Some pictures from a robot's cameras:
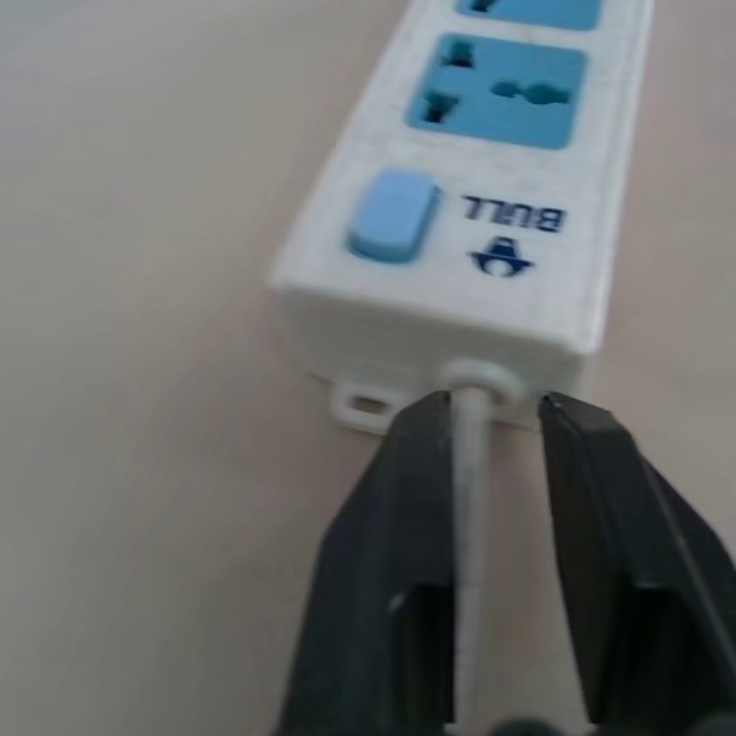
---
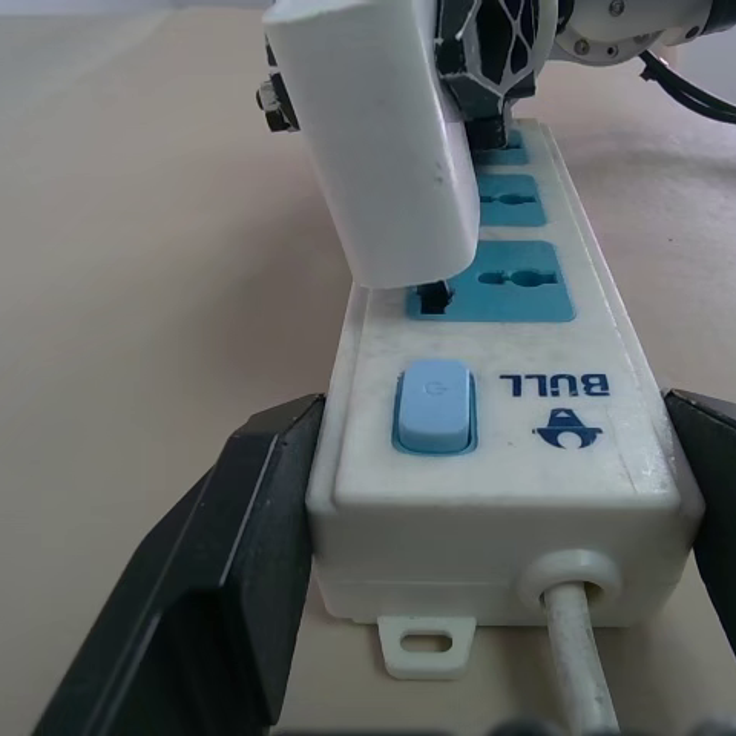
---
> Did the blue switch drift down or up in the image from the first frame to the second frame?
down
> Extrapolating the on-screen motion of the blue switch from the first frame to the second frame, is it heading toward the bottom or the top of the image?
the bottom
